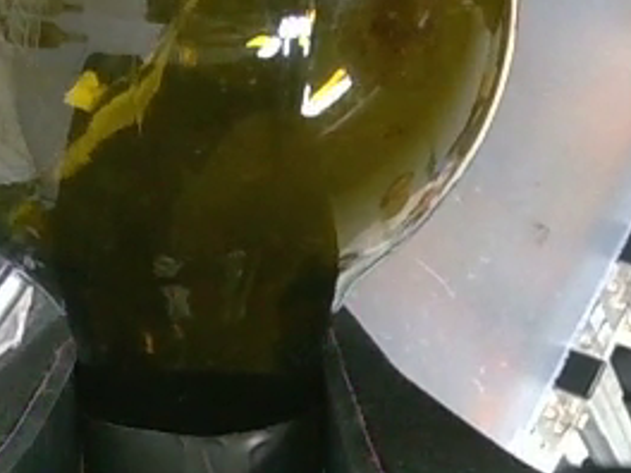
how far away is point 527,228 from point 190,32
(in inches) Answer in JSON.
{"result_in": 20.4}

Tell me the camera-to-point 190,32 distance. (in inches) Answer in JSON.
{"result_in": 3.1}

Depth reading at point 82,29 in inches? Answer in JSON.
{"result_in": 3.1}

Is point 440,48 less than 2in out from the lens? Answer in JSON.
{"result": false}

